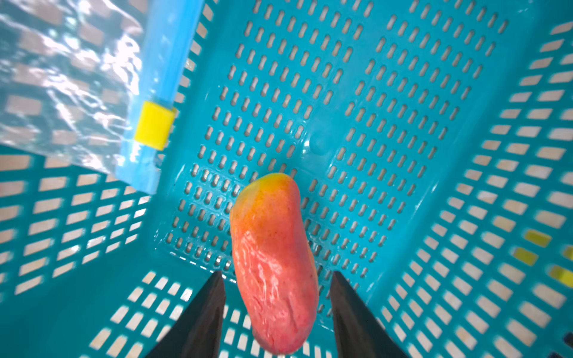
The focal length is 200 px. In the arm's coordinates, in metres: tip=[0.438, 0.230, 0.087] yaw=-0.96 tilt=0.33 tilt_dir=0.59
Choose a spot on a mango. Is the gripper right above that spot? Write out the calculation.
Mango: pixel (273, 259)
Going straight down, the gripper lands at: (281, 259)
Error right in the picture: about -0.004 m
Error up in the picture: about -0.001 m
Picture right, in the arm's axes = (cos(yaw), sin(yaw)) = (cos(-0.96), sin(-0.96)) = (0.574, -0.819)
Picture up, in the arm's axes = (-sin(yaw), cos(yaw)) = (0.819, 0.574)
Move = error right * picture right + error up * picture up = -0.004 * (0.574, -0.819) + (-0.001) * (0.819, 0.574) = (-0.003, 0.003) m
New position = tip + move = (0.438, 0.230) + (-0.003, 0.003) = (0.435, 0.233) m
Distance to move = sqrt((-0.003)^2 + 0.003^2) = 0.004 m
Lined up (within 0.02 m)? 0.004 < 0.02, so yes
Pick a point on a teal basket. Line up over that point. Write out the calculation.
Teal basket: pixel (406, 105)
Going straight down, the gripper lands at: (281, 259)
Error right in the picture: about 0.092 m
Error up in the picture: about 0.088 m
Picture right, in the arm's axes = (cos(yaw), sin(yaw)) = (cos(-0.96), sin(-0.96)) = (0.574, -0.819)
Picture up, in the arm's axes = (-sin(yaw), cos(yaw)) = (0.819, 0.574)
Move = error right * picture right + error up * picture up = 0.092 * (0.574, -0.819) + 0.088 * (0.819, 0.574) = (0.125, -0.025) m
New position = tip + move = (0.438, 0.230) + (0.125, -0.025) = (0.563, 0.205) m
Distance to move = sqrt(0.125^2 + (-0.025)^2) = 0.127 m
Lined up before moving (within 0.02 m)? 0.127 >= 0.02, so no
